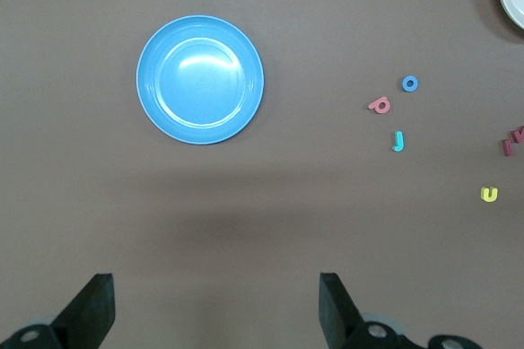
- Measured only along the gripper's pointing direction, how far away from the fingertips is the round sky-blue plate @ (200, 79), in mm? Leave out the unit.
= 409
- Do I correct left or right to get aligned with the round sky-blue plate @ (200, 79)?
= left
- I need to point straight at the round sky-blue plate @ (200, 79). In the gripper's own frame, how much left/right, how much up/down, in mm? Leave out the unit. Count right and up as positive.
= (-53, 139)
